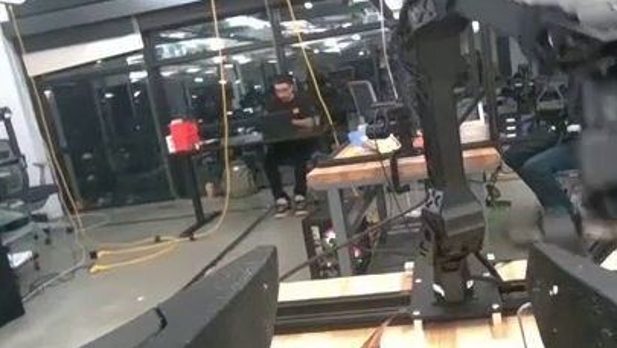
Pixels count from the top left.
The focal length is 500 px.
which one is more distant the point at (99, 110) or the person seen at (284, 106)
The point at (99, 110)

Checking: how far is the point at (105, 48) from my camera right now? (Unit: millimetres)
Approx. 5100 mm

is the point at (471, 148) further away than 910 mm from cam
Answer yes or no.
Yes

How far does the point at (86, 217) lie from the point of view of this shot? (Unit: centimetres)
Approx. 563.7 cm

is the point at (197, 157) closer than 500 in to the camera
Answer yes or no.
Yes

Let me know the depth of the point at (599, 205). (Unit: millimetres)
Approx. 334 mm

